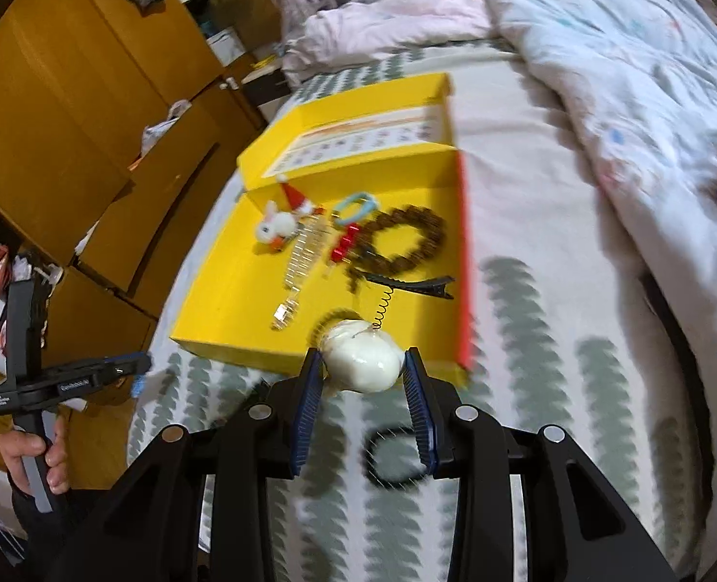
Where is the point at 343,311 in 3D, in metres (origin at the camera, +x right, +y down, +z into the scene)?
(-0.015, 0.021, 0.296)

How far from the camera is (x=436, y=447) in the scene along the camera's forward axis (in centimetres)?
7.0

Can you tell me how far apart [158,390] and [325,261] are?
0.316m

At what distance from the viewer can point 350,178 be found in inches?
14.75

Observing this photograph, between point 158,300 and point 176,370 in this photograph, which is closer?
point 176,370

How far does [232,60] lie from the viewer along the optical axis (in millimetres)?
1280

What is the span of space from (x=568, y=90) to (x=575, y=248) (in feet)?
0.866

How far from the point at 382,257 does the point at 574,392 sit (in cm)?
22.0

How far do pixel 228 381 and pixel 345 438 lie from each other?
167mm

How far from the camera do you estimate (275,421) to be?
7.5 centimetres

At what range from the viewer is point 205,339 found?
0.356m

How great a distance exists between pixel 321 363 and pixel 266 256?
1.043 feet

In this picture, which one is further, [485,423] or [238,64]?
[238,64]

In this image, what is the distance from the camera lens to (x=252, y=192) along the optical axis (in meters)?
0.429

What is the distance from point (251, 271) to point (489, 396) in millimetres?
332

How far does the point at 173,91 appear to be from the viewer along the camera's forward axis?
37.77 inches

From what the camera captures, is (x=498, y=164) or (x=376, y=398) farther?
(x=498, y=164)

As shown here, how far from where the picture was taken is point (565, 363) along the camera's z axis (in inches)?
7.79

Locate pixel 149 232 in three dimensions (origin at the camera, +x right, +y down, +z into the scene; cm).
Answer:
(-73.1, -19.8, 84.8)

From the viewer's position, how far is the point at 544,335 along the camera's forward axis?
8.52 inches

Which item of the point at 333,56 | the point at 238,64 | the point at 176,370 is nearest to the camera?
the point at 176,370

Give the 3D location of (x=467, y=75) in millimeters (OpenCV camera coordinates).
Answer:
(235, -466, 493)

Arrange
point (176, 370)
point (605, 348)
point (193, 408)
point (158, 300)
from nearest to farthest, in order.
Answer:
point (605, 348) < point (193, 408) < point (176, 370) < point (158, 300)
